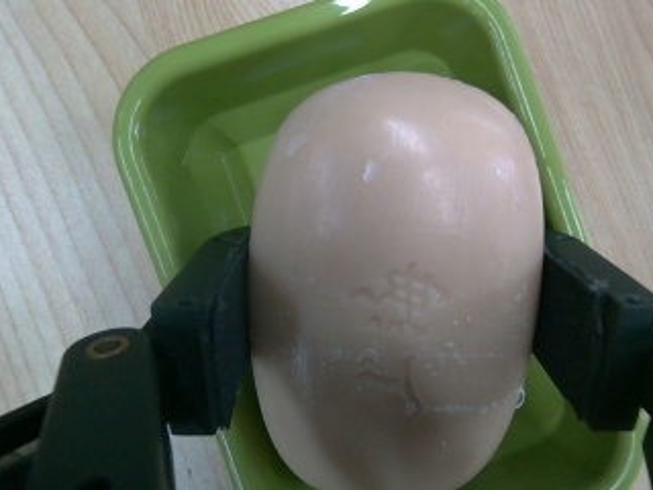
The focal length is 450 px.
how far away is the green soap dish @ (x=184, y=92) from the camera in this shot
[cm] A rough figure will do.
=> 10cm.
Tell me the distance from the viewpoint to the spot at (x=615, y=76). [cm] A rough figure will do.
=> About 13cm.
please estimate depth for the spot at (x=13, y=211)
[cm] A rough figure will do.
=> It's 14cm away.
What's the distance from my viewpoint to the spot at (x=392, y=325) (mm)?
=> Approximately 76mm.
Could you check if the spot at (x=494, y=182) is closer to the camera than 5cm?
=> No
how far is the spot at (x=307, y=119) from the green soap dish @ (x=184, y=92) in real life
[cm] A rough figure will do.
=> Roughly 4cm.
